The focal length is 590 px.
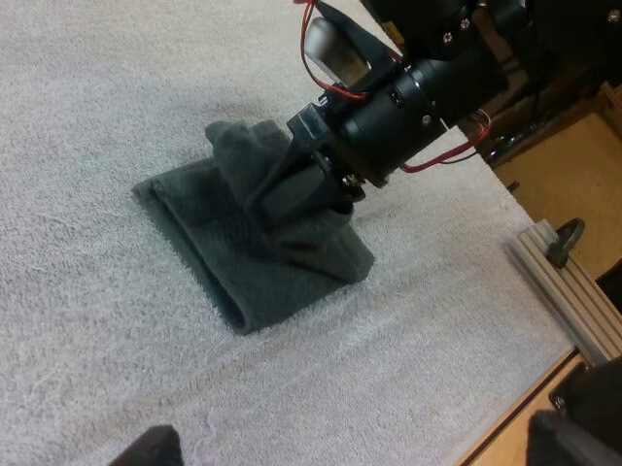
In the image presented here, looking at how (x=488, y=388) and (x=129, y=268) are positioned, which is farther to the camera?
(x=488, y=388)

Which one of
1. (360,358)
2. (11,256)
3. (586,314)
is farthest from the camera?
(586,314)

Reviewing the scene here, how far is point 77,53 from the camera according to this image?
16.00 inches

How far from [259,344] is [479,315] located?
21.0 cm

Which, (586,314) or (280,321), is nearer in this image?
(280,321)

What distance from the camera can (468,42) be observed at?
301mm

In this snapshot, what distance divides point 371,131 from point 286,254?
11.8cm

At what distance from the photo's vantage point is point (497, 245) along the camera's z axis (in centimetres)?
56.1

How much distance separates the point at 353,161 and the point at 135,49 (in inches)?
8.67

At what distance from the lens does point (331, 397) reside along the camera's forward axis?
39.0 centimetres

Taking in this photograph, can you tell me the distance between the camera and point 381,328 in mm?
440

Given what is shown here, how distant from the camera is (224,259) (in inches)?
14.53

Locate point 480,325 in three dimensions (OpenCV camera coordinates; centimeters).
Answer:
(13.0, 6.8, 49.2)

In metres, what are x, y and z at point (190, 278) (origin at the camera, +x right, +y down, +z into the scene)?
(-0.081, 0.021, 0.359)

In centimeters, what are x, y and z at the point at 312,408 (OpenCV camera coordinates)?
(-0.7, 10.5, 37.9)

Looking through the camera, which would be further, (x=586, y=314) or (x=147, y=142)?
(x=586, y=314)

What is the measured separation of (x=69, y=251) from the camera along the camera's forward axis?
327 mm

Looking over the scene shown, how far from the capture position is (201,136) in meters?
0.432

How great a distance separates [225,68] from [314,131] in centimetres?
22.8

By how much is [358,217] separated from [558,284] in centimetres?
21.6

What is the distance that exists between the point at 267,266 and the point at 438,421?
0.164 m

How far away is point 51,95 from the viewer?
0.376 meters

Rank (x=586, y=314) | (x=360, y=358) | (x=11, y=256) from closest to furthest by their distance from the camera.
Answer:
(x=11, y=256) < (x=360, y=358) < (x=586, y=314)
